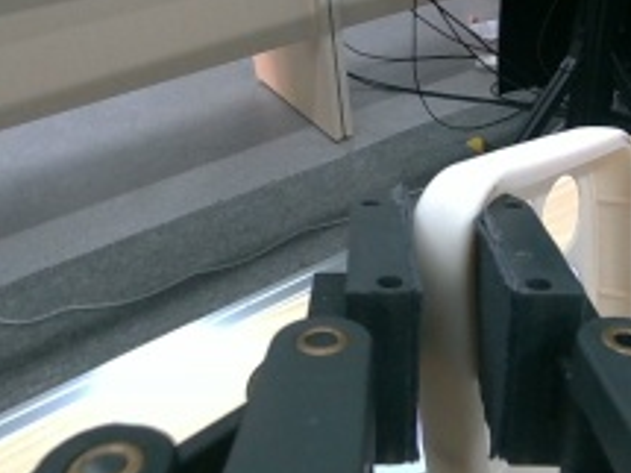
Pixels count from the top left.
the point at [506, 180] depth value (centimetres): 10.2
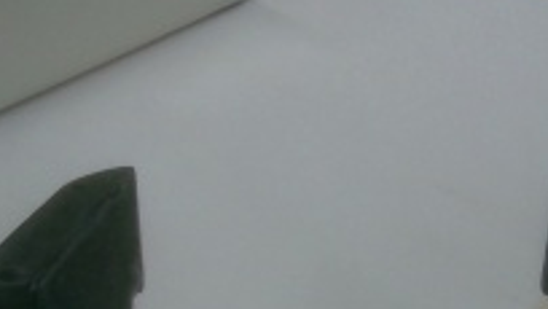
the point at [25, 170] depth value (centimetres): 33.4
